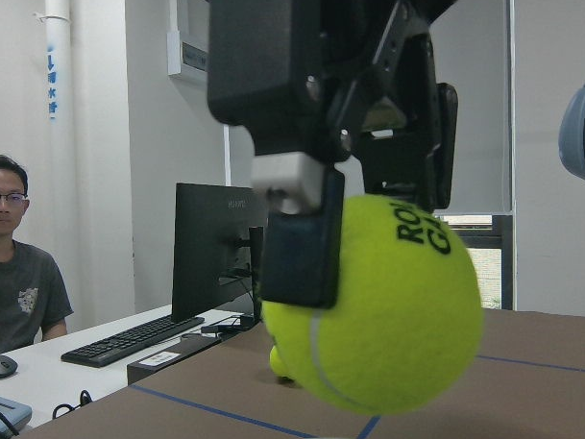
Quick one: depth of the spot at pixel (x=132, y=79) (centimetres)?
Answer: approximately 228.9 centimetres
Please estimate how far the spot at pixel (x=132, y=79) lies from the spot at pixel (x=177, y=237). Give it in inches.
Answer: approximately 63.4 inches
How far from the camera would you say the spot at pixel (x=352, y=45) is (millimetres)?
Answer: approximately 148 millimetres
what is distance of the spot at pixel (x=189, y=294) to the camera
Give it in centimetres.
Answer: approximately 104.1 centimetres
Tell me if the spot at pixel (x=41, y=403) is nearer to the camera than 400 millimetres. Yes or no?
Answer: no
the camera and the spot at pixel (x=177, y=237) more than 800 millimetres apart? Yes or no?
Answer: yes
